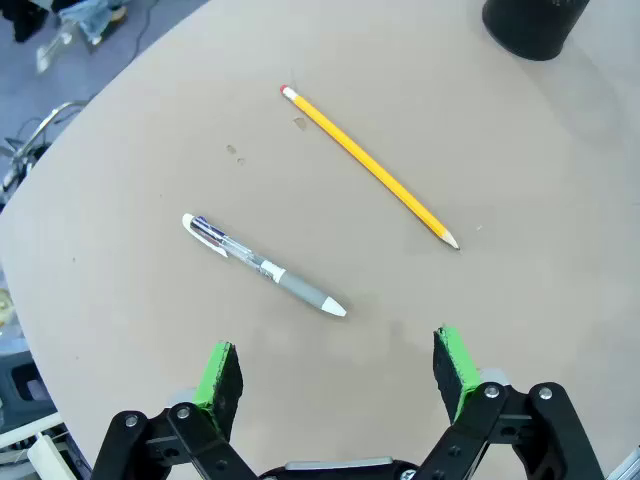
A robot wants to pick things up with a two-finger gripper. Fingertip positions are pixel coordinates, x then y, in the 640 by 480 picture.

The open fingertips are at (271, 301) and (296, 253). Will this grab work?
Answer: Yes

